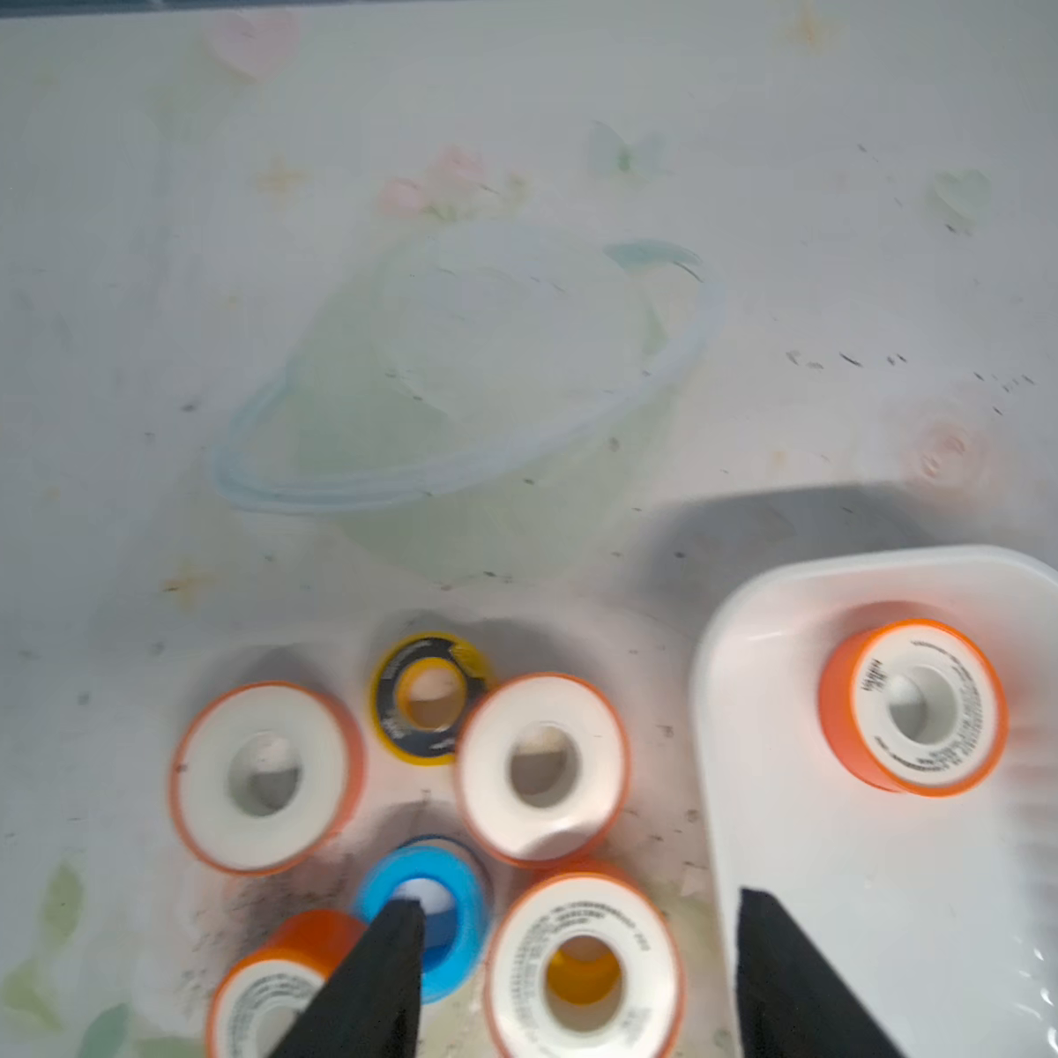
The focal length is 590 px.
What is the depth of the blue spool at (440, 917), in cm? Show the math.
Real size ~ 5.3 cm
Edge pixels: (391, 852), (476, 964)
Size in pixels = sqrt((476 - 391)**2 + (964 - 852)**2) = 141 px
Distance from the camera = focal length * real size / size in pixels = 590 * 5.3 / 141 = 22.2 cm
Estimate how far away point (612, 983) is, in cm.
22.1
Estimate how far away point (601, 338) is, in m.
0.314
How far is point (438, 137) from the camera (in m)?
0.338
